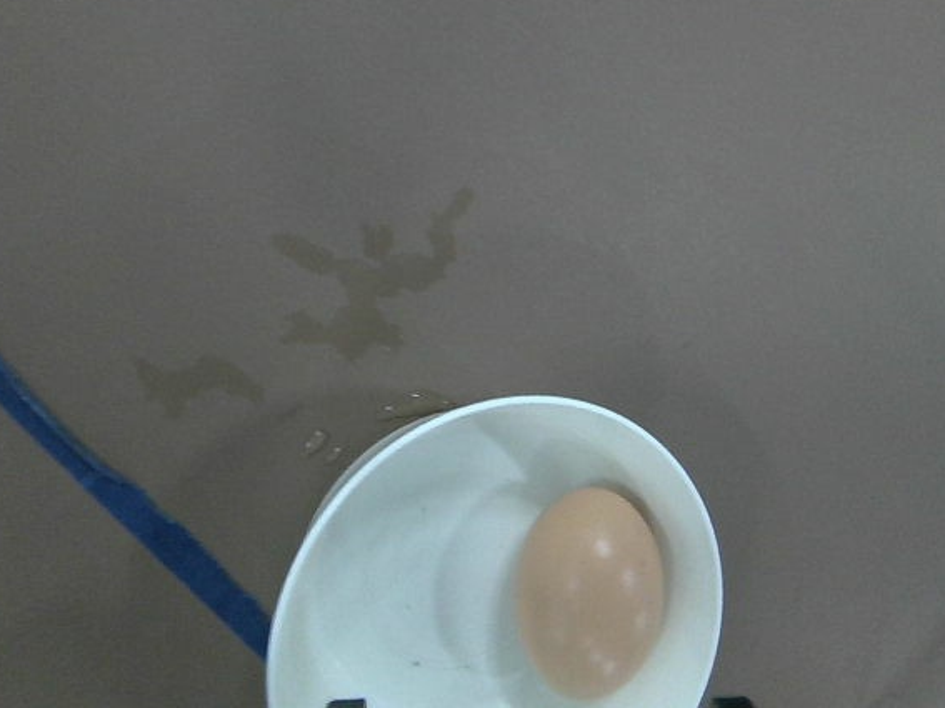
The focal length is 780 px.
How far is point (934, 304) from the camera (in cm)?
30.2
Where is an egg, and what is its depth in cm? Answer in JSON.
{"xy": [589, 570], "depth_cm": 21.6}
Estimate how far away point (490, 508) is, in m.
0.24
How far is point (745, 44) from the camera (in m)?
0.26
